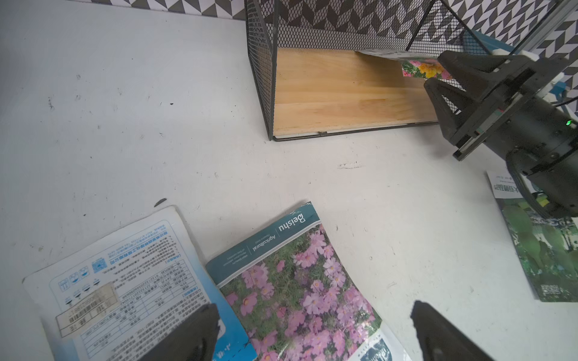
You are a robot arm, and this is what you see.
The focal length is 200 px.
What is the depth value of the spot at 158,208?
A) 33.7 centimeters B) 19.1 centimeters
B
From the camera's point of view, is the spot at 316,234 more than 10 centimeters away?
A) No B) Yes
B
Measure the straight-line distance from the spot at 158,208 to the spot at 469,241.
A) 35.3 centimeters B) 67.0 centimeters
A
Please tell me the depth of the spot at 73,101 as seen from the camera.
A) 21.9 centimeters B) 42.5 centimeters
A
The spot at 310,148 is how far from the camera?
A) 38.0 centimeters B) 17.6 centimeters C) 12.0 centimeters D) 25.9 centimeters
D
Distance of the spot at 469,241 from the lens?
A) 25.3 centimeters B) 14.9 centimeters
A
